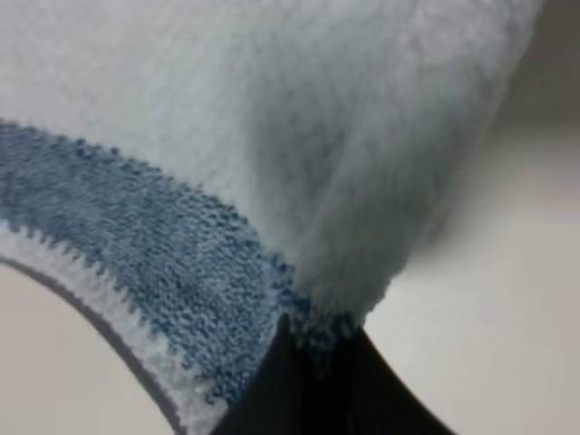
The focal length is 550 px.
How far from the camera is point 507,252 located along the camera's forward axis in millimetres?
182

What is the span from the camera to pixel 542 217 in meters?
0.18

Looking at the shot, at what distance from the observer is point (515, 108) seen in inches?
6.67

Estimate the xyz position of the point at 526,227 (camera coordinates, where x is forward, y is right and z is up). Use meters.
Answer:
(0.178, 0.077, -0.004)

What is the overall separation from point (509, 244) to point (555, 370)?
47 millimetres

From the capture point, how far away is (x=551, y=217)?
175 millimetres

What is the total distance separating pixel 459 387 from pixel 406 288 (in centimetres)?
4.1

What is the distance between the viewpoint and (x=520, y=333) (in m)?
0.19

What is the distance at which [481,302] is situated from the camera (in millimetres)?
189

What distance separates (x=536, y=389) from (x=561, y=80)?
0.10m

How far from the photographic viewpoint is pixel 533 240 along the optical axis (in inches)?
7.04

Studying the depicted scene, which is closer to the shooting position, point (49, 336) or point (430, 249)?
point (430, 249)

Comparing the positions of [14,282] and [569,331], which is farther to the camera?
[14,282]

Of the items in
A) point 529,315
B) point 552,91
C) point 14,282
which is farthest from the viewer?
point 14,282

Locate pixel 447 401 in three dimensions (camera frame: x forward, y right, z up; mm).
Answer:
(203, 58, -68)

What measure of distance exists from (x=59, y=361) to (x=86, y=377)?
0.60 inches

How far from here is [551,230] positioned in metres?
0.18

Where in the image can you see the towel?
[272,182]
